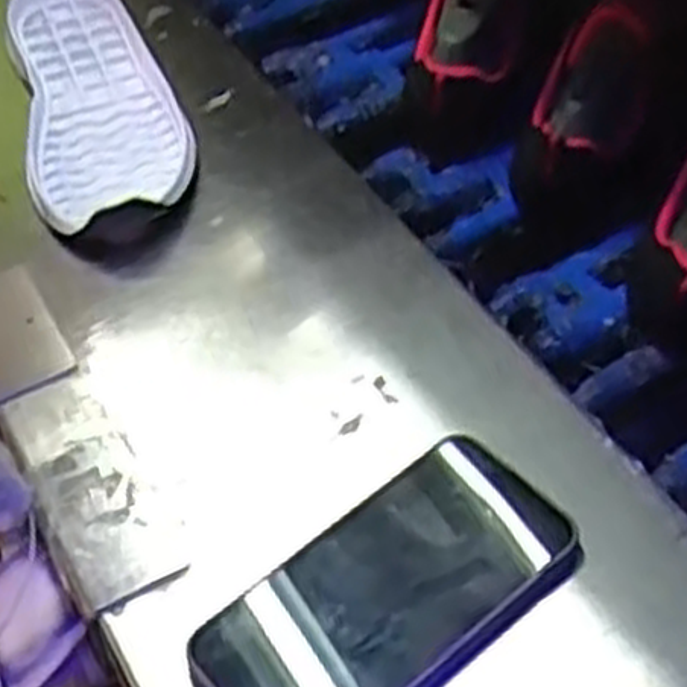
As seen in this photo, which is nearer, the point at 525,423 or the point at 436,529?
the point at 436,529

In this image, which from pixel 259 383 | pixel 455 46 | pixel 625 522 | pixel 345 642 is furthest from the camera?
pixel 455 46

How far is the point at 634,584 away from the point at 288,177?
0.33m

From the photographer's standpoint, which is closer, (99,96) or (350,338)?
(350,338)

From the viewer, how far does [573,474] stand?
0.56m

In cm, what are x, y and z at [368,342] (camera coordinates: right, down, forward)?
(1.3, 0.0, 61.7)

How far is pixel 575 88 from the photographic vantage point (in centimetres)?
68.6

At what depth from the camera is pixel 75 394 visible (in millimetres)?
604

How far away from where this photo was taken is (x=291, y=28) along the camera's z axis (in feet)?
3.03

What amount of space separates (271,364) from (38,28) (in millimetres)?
358

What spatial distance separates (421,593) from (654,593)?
101 mm

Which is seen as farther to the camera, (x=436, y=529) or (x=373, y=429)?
(x=373, y=429)

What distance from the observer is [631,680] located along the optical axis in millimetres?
497

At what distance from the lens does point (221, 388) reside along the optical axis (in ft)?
1.95

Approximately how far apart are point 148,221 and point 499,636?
1.027ft

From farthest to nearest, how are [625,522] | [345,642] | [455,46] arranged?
1. [455,46]
2. [625,522]
3. [345,642]

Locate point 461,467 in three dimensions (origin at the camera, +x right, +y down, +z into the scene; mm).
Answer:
(54, 56, 541)

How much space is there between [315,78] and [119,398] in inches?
13.72

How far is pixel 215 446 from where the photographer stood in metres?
0.57

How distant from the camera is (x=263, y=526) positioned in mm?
535

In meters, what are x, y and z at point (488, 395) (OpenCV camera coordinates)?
(0.073, 0.026, 0.592)

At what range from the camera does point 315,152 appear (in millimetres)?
736

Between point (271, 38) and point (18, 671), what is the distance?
1.781 ft
